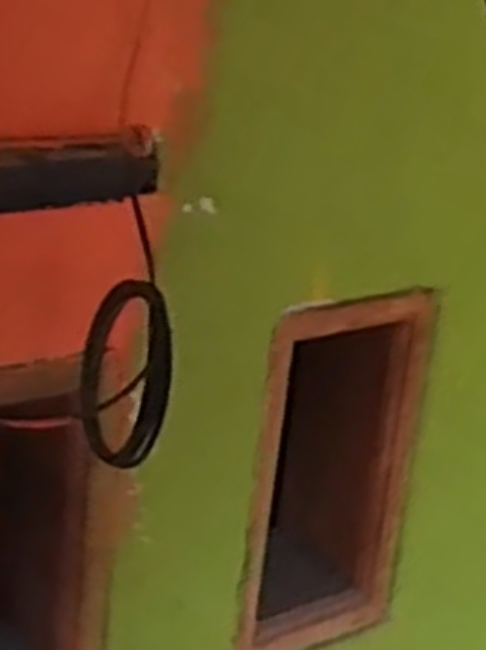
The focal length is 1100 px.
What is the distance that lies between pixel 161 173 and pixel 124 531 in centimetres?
21.1

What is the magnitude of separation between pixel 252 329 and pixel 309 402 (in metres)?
0.223

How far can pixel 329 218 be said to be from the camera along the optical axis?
66.1 centimetres

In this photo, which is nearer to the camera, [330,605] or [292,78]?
[292,78]

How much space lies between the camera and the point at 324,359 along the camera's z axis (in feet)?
2.828

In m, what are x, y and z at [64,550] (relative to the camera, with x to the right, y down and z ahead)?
(-0.105, 0.132, 0.657)

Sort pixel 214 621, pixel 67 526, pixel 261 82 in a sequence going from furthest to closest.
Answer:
pixel 214 621 → pixel 67 526 → pixel 261 82

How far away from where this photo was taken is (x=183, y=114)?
22.69 inches

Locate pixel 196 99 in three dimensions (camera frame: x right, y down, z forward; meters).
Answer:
(-0.024, -0.119, 0.577)

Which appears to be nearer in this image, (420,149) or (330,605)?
(420,149)

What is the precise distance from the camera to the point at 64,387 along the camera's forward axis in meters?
0.588

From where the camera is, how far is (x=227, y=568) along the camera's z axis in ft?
2.402

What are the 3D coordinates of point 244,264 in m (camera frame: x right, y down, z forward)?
(0.001, -0.035, 0.643)

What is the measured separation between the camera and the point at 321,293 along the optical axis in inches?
27.00

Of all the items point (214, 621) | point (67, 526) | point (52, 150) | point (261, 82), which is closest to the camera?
point (52, 150)

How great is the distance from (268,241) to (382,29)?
13.7 centimetres

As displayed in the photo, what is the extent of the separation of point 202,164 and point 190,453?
18.7cm

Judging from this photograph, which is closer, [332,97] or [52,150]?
[52,150]

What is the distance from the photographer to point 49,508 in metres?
0.669

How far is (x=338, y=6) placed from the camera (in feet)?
1.973

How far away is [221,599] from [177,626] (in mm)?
33

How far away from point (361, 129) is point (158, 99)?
13.6 centimetres

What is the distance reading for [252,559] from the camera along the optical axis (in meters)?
0.739
